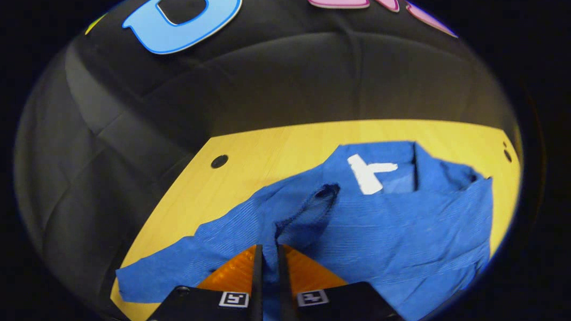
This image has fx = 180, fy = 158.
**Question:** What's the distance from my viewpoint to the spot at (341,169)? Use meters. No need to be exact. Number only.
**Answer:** 0.28

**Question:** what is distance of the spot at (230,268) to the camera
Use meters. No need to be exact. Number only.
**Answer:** 0.09

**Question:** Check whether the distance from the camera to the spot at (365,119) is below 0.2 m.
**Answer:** Nope.

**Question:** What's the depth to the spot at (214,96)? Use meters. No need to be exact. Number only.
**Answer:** 0.40

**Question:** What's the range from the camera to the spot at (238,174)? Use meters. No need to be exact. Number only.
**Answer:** 0.37

